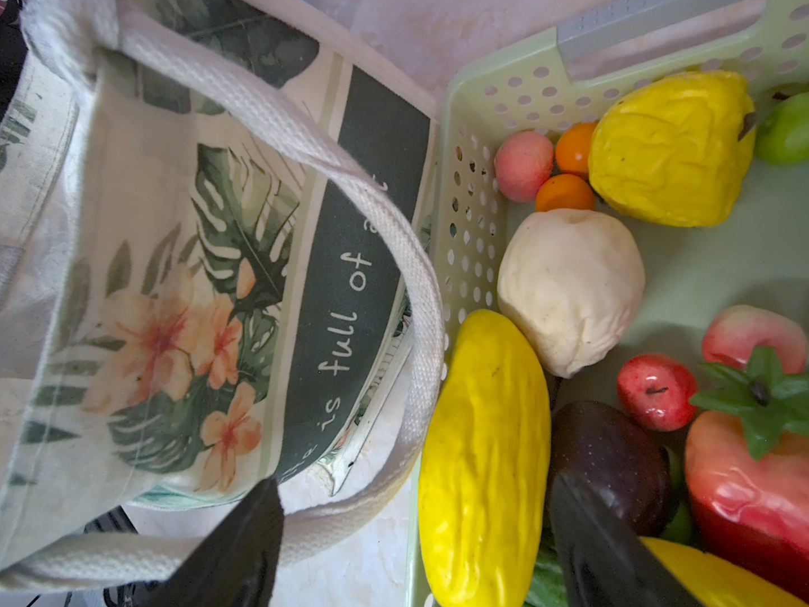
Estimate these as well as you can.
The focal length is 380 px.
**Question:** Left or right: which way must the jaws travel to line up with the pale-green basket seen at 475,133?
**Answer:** right

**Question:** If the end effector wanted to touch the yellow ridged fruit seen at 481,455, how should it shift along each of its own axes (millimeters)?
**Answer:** right 28 mm, down 42 mm and forward 45 mm

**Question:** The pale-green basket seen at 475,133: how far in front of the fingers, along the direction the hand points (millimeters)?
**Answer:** 190 mm

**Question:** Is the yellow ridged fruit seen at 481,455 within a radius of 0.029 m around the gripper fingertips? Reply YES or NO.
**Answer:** NO

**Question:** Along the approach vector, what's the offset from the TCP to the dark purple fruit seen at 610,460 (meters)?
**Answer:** 0.049 m

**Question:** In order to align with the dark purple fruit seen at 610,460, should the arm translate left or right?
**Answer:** right

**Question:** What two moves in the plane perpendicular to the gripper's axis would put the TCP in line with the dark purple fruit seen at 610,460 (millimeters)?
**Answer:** right 85 mm and down 50 mm

